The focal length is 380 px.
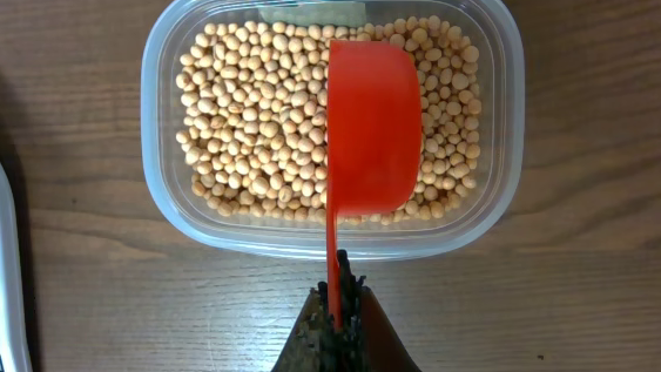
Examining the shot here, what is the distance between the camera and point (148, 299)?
0.823ft

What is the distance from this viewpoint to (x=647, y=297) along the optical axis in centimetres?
21.4

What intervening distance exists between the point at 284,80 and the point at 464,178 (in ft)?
0.308

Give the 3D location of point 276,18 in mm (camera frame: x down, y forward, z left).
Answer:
(-77, 174, 25)

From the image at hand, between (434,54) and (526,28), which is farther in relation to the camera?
(526,28)

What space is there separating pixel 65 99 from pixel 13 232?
0.307 ft

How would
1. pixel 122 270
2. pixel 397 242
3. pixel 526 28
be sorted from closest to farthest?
pixel 397 242 → pixel 526 28 → pixel 122 270

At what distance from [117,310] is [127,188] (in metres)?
0.083

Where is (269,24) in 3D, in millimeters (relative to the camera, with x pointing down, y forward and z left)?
(-76, 177, 28)

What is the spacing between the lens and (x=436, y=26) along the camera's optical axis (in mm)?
167

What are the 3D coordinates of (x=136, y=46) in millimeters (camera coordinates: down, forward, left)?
(-89, 240, 123)

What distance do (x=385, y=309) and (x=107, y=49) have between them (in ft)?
0.791

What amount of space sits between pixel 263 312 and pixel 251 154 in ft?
0.375

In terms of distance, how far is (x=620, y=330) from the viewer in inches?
8.54

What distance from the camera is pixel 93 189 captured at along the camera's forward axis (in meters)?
0.250

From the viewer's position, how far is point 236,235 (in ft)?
0.563

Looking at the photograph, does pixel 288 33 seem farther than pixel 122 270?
No

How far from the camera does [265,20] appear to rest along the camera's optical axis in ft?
0.576

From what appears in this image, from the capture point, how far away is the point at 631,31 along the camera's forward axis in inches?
8.12

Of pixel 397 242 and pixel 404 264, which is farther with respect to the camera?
pixel 404 264

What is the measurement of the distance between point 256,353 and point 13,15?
0.274 meters

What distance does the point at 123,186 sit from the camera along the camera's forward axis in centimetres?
24.7

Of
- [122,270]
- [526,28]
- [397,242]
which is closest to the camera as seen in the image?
[397,242]
